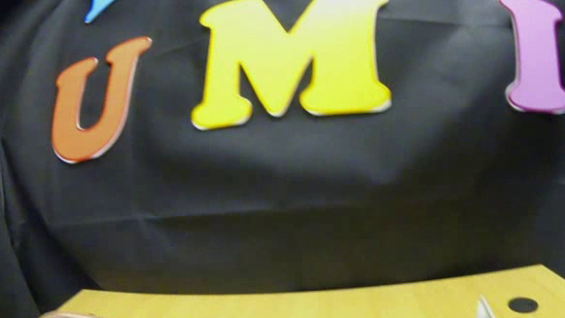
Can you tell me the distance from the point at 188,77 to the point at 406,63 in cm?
38.5

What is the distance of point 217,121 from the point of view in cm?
53.4

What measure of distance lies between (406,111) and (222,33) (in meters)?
0.375

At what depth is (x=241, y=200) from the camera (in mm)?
531

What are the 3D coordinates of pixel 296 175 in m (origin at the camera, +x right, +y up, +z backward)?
(0.023, -0.031, -0.511)

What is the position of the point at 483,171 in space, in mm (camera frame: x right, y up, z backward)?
(343, -13, -451)

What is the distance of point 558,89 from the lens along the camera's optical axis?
40.9 cm

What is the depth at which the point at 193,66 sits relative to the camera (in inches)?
21.39

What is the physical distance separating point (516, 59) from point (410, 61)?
209mm

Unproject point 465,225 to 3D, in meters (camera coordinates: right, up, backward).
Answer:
(0.321, -0.128, -0.462)

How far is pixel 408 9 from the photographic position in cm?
47.0

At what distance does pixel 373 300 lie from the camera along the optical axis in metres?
0.452

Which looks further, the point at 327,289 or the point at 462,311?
the point at 327,289

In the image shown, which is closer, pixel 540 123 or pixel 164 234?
pixel 540 123

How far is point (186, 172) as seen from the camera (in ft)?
1.803

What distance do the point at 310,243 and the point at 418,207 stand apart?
201 mm

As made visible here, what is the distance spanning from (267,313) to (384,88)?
466 mm

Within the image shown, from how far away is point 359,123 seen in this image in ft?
1.608

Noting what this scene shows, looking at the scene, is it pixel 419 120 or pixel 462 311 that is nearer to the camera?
pixel 462 311

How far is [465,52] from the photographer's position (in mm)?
452

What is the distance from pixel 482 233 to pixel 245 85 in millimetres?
527
